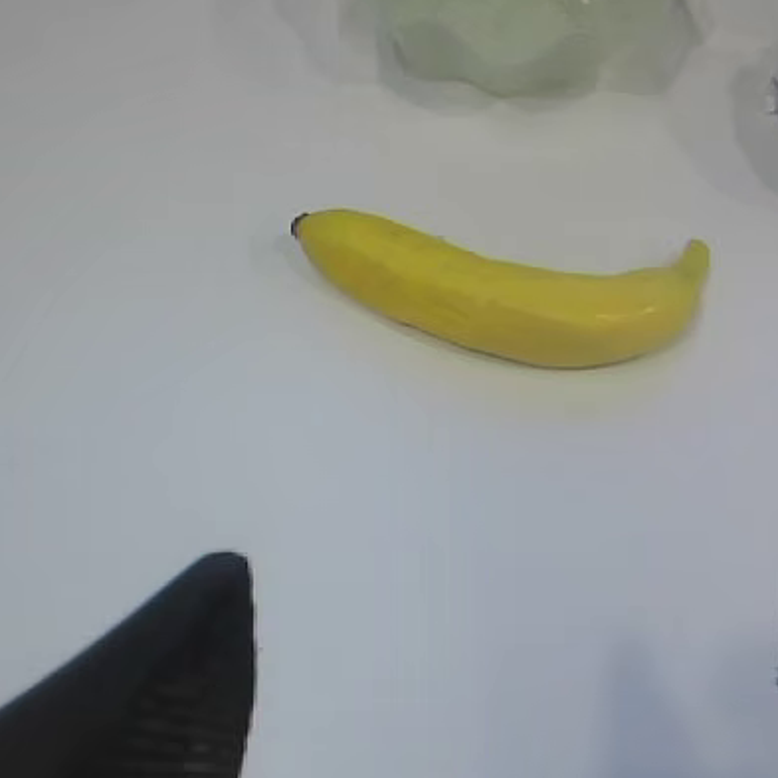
Operator: What advance is still needed to bring the fingertips level with the banana at (495,290)? Give it in cm. Roughly is fine.
Robot: Around 30 centimeters to go.
